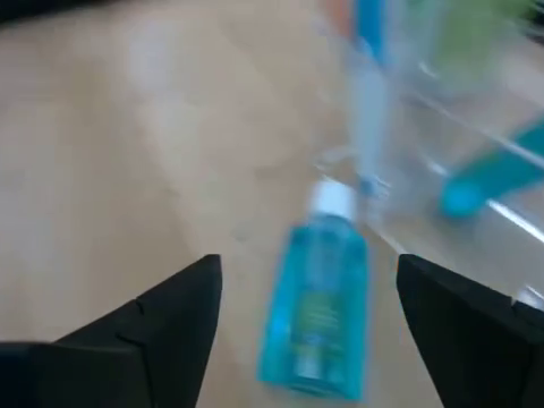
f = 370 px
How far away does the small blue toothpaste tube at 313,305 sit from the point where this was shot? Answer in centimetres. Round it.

14

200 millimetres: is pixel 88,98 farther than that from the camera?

Yes

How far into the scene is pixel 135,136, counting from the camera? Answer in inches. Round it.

9

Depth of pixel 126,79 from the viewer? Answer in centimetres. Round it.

28

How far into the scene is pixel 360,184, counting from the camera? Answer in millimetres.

199

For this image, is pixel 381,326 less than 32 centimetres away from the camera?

Yes

